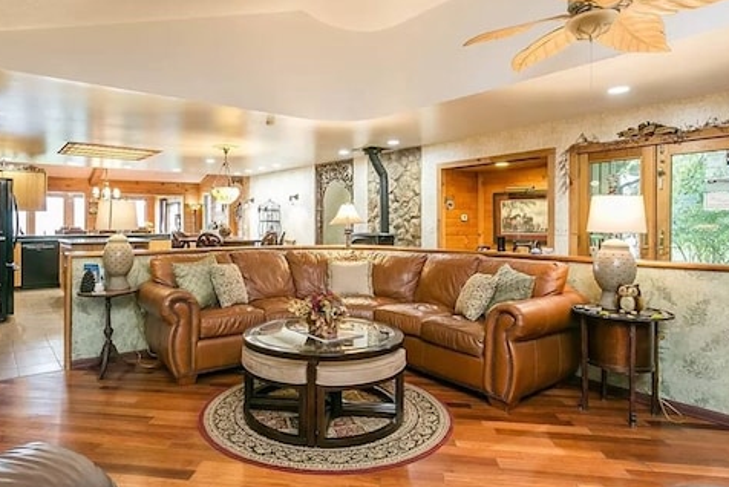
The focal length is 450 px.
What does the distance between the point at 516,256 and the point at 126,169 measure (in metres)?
9.02

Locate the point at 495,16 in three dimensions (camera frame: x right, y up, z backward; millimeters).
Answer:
(1023, 1813, -3656)

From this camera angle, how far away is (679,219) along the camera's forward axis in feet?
15.2

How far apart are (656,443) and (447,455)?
121 centimetres

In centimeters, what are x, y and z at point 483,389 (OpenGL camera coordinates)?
(78, -98, -320)

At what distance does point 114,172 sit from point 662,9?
37.0ft

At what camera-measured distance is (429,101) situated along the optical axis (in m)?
4.38

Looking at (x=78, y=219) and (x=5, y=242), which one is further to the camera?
(x=78, y=219)

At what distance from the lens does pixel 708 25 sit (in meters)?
2.86

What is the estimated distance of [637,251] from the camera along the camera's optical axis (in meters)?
4.86

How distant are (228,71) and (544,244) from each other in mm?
5476

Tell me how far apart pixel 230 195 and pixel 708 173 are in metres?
6.05

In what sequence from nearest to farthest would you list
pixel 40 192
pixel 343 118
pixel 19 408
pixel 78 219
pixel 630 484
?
1. pixel 630 484
2. pixel 19 408
3. pixel 343 118
4. pixel 40 192
5. pixel 78 219

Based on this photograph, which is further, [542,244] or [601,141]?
[542,244]

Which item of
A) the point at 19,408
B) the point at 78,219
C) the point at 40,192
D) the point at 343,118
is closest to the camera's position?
the point at 19,408

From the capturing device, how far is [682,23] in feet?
9.59

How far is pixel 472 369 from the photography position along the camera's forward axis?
3.27 m

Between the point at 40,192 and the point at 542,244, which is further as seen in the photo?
the point at 40,192

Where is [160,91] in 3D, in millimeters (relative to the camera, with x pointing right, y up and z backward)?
(-1783, 1327, -3733)

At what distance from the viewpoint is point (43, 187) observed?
9.21 m

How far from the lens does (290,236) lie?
31.1 ft

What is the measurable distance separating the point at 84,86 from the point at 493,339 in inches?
144

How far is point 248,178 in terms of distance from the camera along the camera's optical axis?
10712mm
